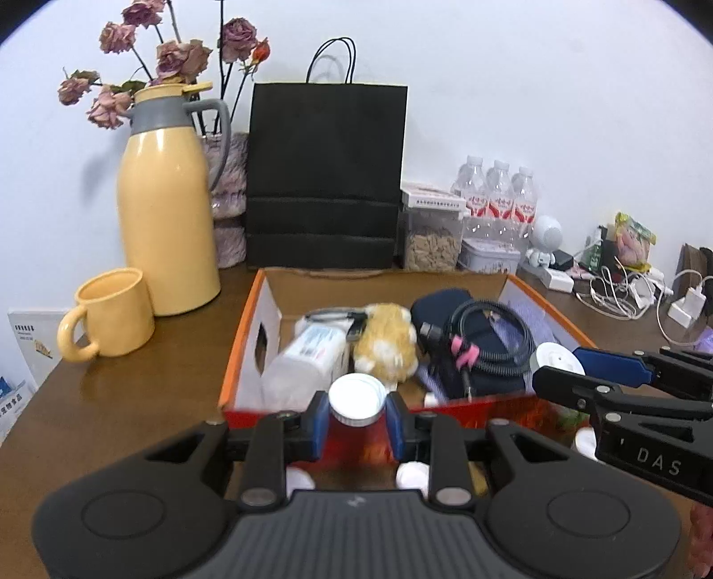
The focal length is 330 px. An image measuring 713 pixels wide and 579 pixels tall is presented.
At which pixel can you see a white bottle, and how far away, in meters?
[307,355], 0.240 meters

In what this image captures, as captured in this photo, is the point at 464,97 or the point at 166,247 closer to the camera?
the point at 166,247

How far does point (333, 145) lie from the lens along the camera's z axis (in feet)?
1.547

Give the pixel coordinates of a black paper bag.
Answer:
(325,178)

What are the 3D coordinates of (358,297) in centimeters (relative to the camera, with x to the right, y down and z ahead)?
(0.0, -2.9, 40.4)

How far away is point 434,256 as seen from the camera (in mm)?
565

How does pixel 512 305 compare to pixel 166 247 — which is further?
pixel 512 305

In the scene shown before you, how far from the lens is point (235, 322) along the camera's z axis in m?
0.402

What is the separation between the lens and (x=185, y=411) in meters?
0.263

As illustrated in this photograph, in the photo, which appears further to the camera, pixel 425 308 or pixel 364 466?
pixel 425 308

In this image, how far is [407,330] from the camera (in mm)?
283

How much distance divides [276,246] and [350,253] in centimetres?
12.8

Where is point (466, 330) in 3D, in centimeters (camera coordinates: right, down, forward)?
(10.1, 0.8, 29.7)

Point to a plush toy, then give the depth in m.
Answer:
[387, 343], 0.274 m

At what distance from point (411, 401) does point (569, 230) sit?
26.63 inches

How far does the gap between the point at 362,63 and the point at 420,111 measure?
0.489 ft

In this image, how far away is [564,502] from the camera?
0.166 ft

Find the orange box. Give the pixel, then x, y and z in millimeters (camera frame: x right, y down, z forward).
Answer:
(242, 338), at (-89, 13, 245)

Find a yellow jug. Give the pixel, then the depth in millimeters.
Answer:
(166,213), 345 millimeters

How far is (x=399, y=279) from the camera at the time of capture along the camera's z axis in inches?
15.81

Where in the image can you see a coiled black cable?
(490, 334)

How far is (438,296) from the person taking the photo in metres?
0.335

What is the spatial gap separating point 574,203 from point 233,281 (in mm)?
770
